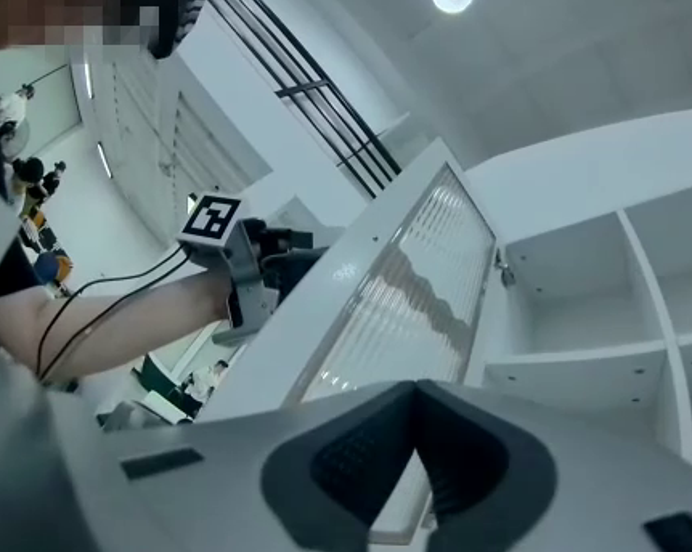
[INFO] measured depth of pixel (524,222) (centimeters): 84
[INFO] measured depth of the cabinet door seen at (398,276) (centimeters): 29
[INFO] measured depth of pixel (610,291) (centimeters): 37
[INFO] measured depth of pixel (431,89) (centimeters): 303
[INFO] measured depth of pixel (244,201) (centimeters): 25
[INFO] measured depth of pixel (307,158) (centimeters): 161
